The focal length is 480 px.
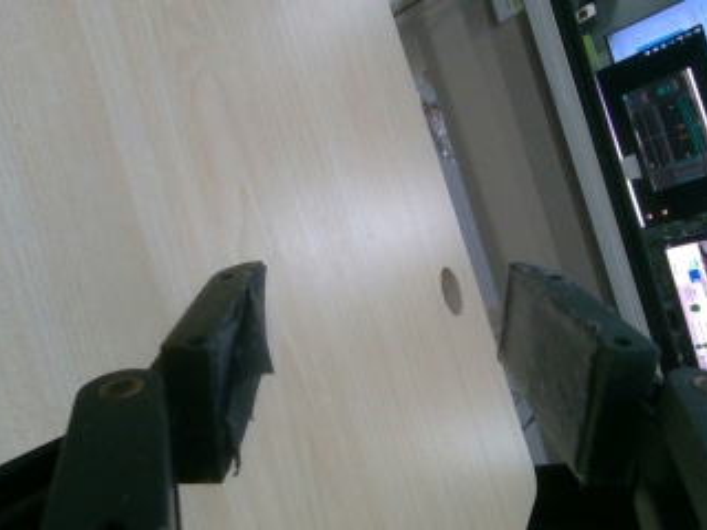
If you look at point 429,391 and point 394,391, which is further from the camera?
point 429,391

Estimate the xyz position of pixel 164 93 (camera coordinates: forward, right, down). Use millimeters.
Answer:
(230, -92, -83)

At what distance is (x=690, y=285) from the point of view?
1968 millimetres

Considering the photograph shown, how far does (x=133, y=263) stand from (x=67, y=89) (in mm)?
74

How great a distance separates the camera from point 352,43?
43.4 centimetres

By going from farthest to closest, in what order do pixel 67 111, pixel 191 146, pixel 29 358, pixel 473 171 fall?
1. pixel 473 171
2. pixel 191 146
3. pixel 67 111
4. pixel 29 358

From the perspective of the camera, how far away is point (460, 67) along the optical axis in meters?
1.963

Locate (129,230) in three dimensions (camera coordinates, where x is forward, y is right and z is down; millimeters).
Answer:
(196, -93, -14)

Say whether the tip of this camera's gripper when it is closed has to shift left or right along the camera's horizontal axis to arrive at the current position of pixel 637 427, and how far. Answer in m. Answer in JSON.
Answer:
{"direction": "right", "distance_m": 0.038}

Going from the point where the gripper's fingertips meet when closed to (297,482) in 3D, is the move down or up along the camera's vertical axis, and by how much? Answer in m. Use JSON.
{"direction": "down", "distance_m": 0.106}

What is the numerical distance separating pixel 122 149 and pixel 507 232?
2.006m

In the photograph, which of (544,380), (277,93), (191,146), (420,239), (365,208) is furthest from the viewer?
(420,239)

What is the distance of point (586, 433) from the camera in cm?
7.6

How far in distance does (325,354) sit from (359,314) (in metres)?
0.053

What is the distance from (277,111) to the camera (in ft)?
1.016

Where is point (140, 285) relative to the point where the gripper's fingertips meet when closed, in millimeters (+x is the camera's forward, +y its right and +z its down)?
(83, -93, 2)

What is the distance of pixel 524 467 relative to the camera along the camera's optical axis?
0.567m

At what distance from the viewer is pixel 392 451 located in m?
0.333

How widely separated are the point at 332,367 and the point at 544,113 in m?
1.871

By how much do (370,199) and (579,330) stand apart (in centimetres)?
32.3

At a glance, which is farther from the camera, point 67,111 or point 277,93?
point 277,93

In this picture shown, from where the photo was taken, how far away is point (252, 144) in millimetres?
280

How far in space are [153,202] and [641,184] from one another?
1.965 metres

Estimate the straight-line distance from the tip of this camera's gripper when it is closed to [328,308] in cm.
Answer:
19.8

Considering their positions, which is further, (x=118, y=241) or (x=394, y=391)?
(x=394, y=391)

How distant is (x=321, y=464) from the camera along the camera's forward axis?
0.267m

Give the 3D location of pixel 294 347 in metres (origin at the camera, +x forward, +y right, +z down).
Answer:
(0.270, -0.033, 0.047)
